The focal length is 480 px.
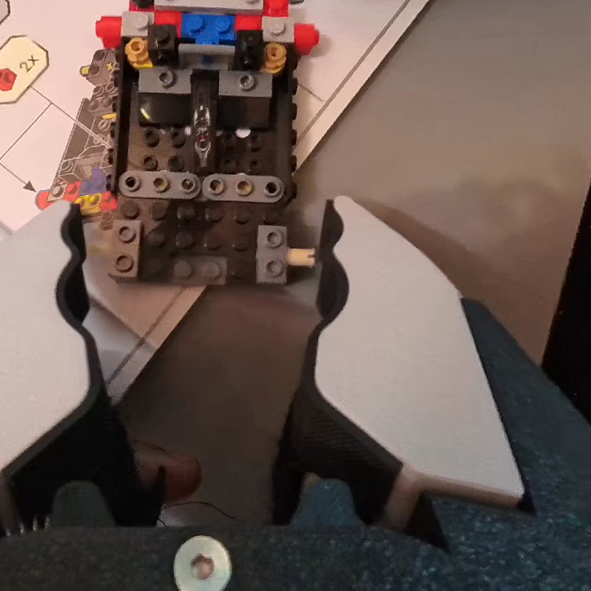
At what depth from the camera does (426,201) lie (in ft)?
0.530

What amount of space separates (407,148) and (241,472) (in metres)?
0.112

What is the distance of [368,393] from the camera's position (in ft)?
0.257

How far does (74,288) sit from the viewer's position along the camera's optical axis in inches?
3.66

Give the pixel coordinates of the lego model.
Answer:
(204, 137)

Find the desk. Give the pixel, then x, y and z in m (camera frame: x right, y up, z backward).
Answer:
(469, 155), at (0.054, 0.047, -0.165)

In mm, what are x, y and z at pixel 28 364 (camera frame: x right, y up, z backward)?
(-43, -11, -73)

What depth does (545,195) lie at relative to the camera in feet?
0.558

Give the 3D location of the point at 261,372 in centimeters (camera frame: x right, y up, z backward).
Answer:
(-1.2, -2.2, -14.8)

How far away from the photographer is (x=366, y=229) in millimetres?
113

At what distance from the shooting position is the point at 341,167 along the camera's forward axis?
0.510 feet

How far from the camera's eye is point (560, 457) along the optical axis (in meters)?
0.074

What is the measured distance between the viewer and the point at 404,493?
70 mm
